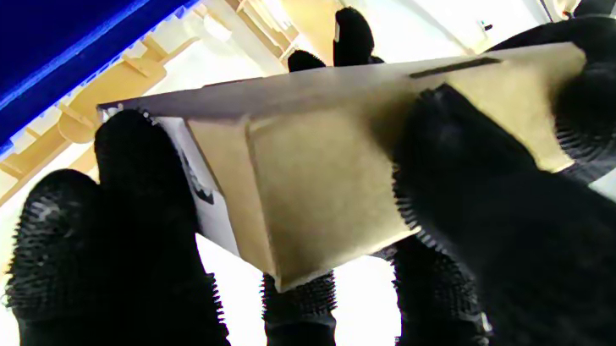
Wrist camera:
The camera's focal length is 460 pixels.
Q1. Order pixel (563,95) and pixel (410,26) by distance to the camera: which is closest?
A1. pixel (563,95)

Q2. Order the box at (327,176) and pixel (126,90) by distance to the camera: which is closest?
A2. box at (327,176)

Q3. Order pixel (337,107) and pixel (24,62) by distance to the camera: which is closest?
A3. pixel (337,107)

Q4. is the camera less than 8 centimetres away from pixel (152,134)
A4. no

